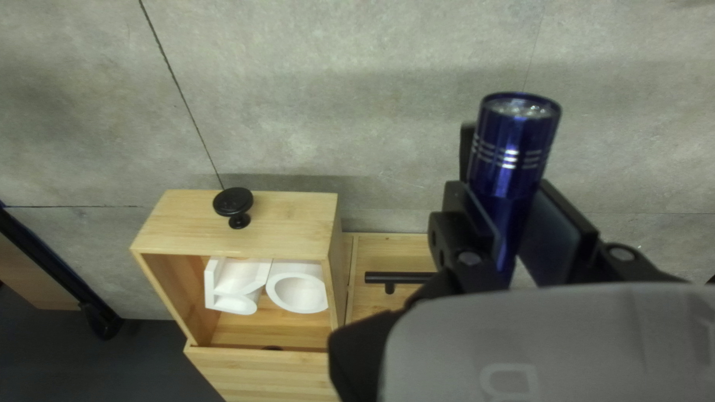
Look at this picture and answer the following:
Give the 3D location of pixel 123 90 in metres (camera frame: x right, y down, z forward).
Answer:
(-0.222, -0.109, 0.384)

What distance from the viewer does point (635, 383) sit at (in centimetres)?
6.4

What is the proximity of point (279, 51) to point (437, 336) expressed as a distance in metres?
0.316

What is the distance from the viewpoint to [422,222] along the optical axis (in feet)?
1.589

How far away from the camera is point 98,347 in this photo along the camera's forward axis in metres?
0.762

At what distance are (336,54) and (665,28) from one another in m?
0.247

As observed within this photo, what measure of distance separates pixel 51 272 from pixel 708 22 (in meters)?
0.862

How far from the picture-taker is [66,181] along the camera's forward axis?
1.635 ft

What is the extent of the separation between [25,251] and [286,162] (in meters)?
0.467

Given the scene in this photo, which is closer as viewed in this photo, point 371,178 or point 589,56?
point 589,56

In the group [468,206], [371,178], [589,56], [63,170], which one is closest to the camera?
[468,206]

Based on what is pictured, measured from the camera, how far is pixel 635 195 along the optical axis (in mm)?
418

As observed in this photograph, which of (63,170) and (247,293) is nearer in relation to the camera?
(247,293)

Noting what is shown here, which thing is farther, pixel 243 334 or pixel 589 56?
pixel 243 334

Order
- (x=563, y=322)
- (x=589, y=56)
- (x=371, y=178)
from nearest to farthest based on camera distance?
(x=563, y=322) < (x=589, y=56) < (x=371, y=178)

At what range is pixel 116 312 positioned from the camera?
2.547ft

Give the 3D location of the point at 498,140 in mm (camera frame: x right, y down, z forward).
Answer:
(48, -21, 135)

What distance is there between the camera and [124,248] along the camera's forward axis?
0.600 metres

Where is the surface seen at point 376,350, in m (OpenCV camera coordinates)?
(0.005, 0.036, 0.097)

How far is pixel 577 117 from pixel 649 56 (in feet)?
0.220

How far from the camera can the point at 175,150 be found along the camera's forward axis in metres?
0.438

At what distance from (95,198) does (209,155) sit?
198mm

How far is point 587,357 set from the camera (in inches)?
2.69
